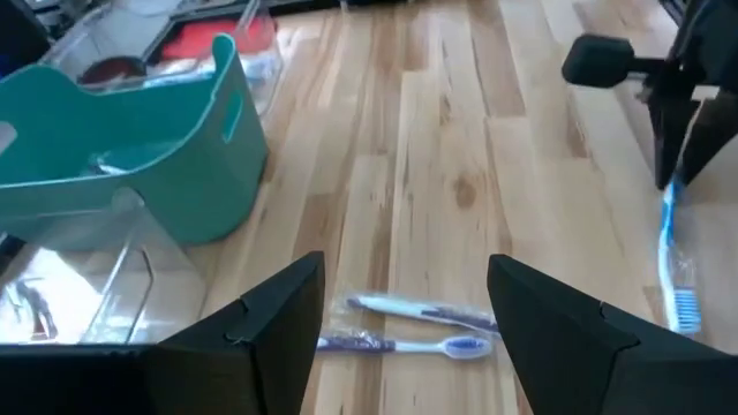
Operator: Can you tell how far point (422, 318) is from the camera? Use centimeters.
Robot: 27.4 cm from the camera.
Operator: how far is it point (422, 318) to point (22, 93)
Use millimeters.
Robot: Close to 473 mm.
